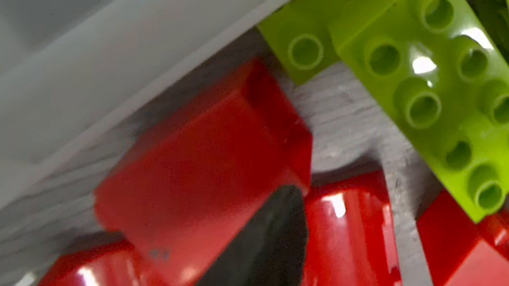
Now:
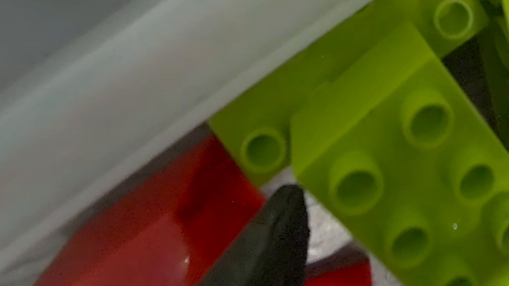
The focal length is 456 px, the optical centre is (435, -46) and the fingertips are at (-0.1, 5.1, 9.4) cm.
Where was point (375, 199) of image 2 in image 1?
[397, 69]
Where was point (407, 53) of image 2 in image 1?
out of view
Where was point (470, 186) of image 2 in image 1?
[468, 67]
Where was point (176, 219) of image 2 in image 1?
[244, 97]
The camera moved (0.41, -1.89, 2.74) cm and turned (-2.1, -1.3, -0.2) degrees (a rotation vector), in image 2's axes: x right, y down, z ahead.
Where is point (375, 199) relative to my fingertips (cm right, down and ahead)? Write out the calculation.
Same point in image 1: (397, 69)
Lens distortion: small
With the camera's turn undone = (397, 69) rotated by (2.1, 1.3, 0.2) degrees = (407, 51)
Disparity in y = 51 - 199 = -148 px
Pixels from centre = 51 - (-46) = 97 px
Depth = (focal length * move down - pixels from centre * move ahead) / disparity = (456 * (-1.89) - 97 * 2.74) / (-148) = (-861.84 - 265.78) / (-148) = -1127.62 / (-148) = 7.6 cm
Right of the camera: about -1.0 cm
Down from the camera: about 3.9 cm
Offset = (right, down, depth) - fingertips = (-1.0, 3.9, 7.6) - (-0.1, 5.1, 9.4) = (-0.9, -1.2, -1.8) cm
Between the fingers? no
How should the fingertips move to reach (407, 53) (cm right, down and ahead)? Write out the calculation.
Same point in image 1: out of view, so can't triangulate
Depth by eye: about 8.7 cm
Right of the camera = (x - centre x) * depth / focal length = (407 - 435) * 8.7 / 456 = -0.5 cm
Down from the camera = (y - centre y) * depth / focal length = (53 - (-46)) * 8.7 / 456 = 1.9 cm
Offset = (right, down, depth) - fingertips = (-0.5, 1.9, 8.7) - (-0.1, 5.1, 9.4) = (-0.4, -3.2, -0.7) cm
Between the fingers? no
